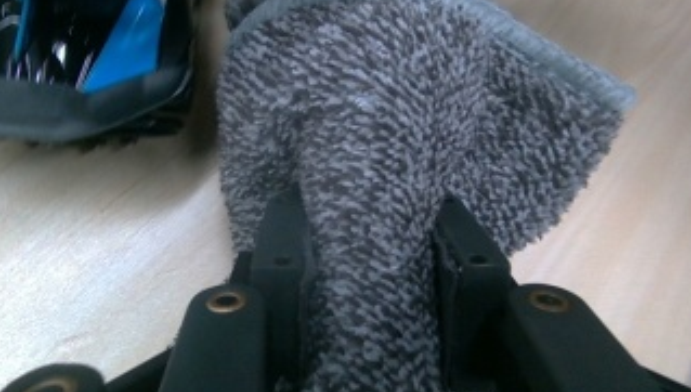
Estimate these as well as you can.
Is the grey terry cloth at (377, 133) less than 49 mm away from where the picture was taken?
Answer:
Nope
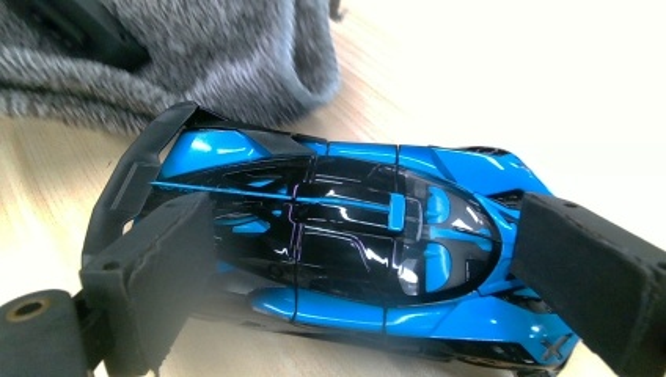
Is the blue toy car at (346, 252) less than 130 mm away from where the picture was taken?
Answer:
Yep
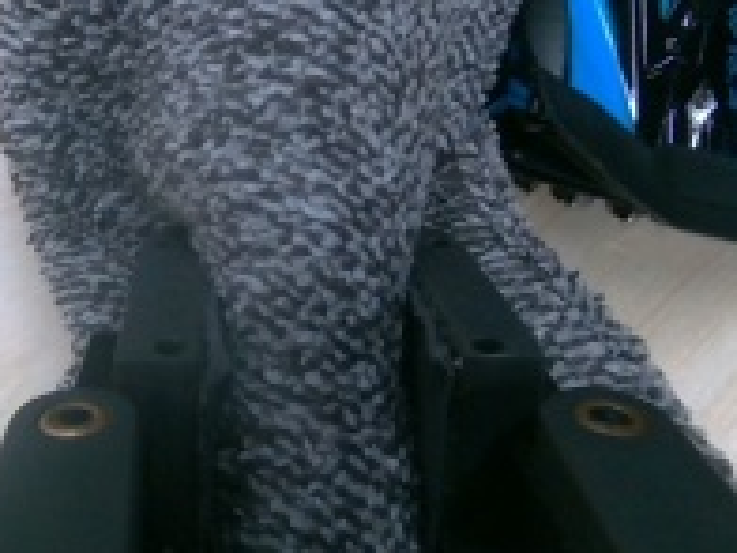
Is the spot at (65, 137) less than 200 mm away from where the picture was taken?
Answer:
Yep
